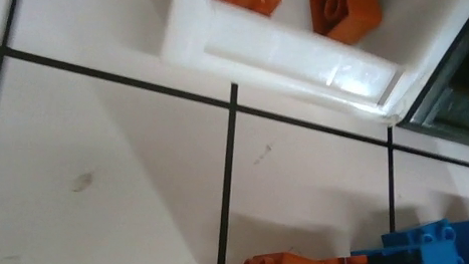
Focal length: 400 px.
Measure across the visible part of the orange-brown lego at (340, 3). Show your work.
Real size ≈ 3.9 cm
Opposite edges: (310, 3), (379, 3)
Apparent size = 379 - 310 = 69 px
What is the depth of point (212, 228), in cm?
17.9
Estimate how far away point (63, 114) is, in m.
0.163
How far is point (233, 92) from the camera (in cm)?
19.7
